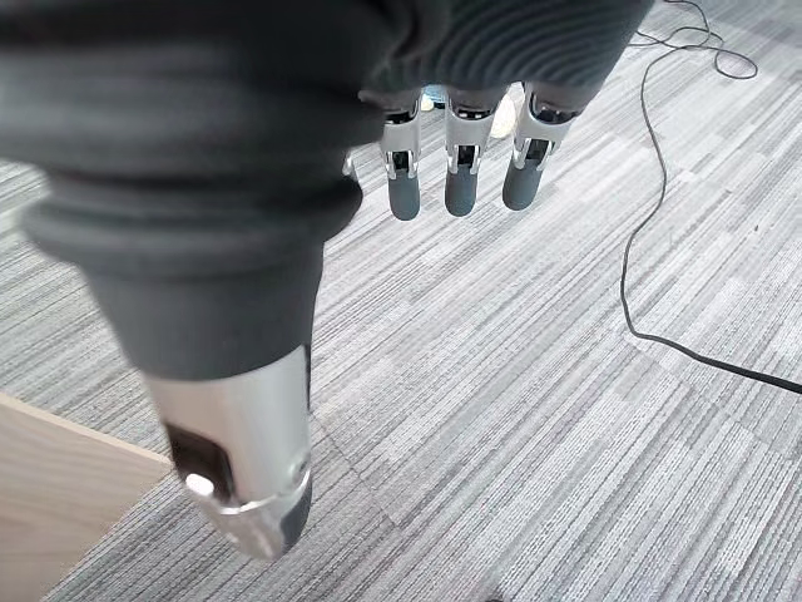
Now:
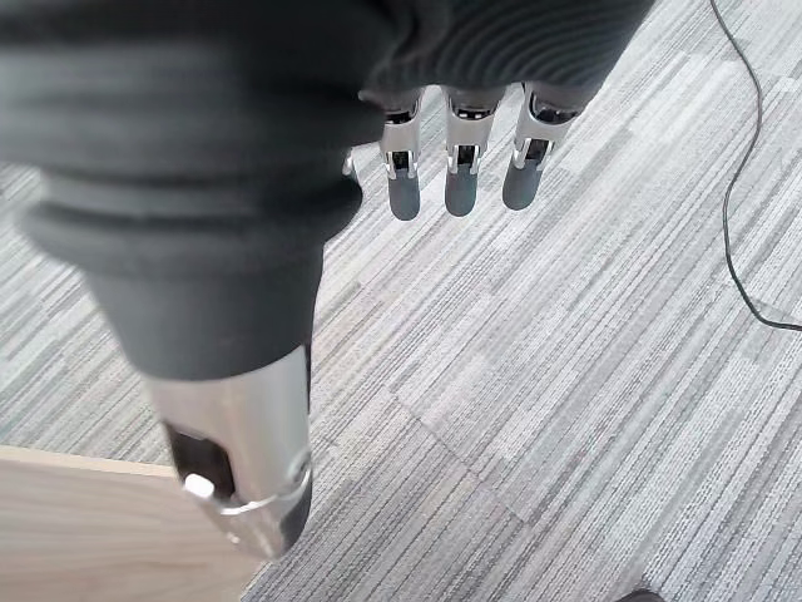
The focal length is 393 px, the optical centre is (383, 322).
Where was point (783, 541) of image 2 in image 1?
[626, 564]
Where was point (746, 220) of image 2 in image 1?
[635, 278]
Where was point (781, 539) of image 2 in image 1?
[624, 562]
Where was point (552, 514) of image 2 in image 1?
[423, 519]
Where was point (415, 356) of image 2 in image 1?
[322, 350]
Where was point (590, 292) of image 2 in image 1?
[498, 316]
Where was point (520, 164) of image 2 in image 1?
on the gripper
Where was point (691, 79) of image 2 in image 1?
[612, 155]
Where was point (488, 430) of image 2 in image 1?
[379, 431]
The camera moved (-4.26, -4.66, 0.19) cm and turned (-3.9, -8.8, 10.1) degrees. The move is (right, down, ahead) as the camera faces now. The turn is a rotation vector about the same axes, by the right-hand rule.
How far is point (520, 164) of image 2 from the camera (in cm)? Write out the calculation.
Match in image 1: it moves with the camera, so can't triangulate
Depth ≈ 15.3 cm
